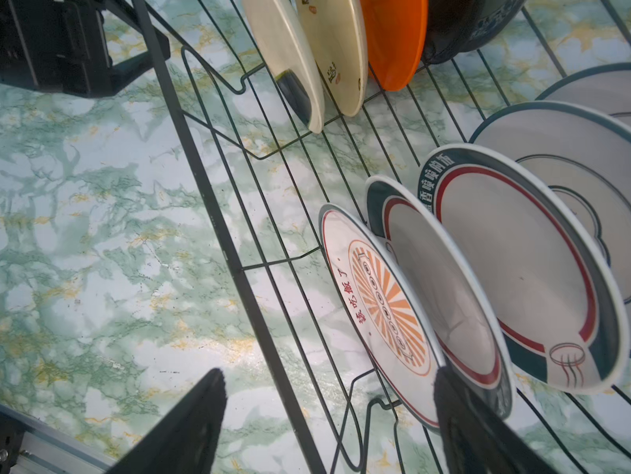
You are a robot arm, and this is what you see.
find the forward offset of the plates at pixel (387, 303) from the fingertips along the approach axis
Approx. 0.079 m.
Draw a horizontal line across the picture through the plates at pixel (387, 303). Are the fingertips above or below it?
Below.
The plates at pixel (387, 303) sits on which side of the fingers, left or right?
right
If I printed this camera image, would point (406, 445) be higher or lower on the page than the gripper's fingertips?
Lower.
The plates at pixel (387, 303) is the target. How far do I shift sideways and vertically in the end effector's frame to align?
Right 0.043 m, then down 0.033 m.
